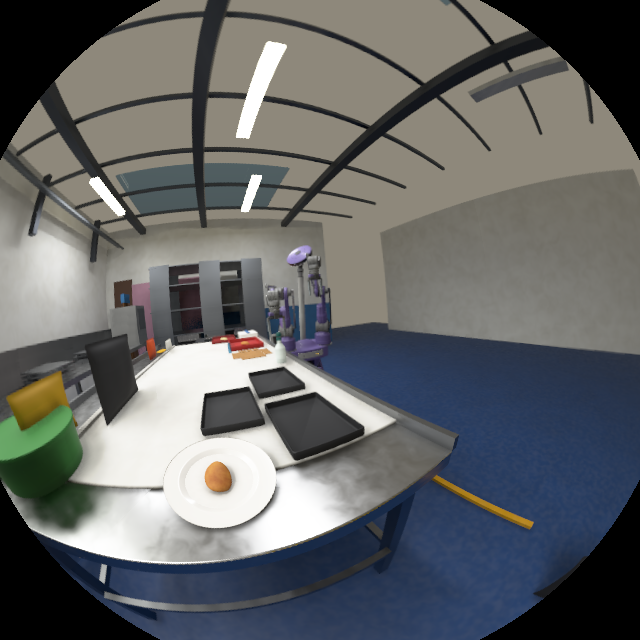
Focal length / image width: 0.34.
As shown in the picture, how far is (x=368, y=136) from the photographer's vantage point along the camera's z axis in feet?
7.167

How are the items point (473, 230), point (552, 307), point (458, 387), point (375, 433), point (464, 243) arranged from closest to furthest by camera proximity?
point (375, 433), point (458, 387), point (552, 307), point (473, 230), point (464, 243)

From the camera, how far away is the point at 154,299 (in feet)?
11.135

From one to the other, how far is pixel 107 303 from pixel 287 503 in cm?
657.1

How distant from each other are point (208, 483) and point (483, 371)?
12.189ft

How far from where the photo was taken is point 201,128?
1595 mm

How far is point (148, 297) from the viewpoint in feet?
14.044

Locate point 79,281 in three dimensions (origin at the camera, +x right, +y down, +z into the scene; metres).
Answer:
(-5.083, -0.814, 2.426)

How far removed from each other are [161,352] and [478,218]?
6.978 metres

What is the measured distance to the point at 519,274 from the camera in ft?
11.404

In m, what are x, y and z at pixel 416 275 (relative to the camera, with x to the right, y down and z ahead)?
(3.188, -1.470, 6.532)

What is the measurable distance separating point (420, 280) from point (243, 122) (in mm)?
6411

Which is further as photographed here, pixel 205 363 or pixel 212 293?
pixel 212 293

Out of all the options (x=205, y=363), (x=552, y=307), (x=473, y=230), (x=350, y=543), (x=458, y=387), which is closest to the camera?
(x=350, y=543)

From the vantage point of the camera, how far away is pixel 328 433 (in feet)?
1.727

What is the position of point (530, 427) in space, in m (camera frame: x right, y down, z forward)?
(1.960, 1.001, 1.129)

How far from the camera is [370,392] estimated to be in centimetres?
271.8

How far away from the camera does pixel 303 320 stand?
1.943 metres

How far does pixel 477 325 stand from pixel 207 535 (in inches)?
250.88

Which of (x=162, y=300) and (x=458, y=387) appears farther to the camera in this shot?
(x=162, y=300)

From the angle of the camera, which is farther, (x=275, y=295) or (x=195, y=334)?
(x=195, y=334)

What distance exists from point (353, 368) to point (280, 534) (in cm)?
369.3

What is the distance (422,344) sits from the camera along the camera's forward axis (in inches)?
197.29
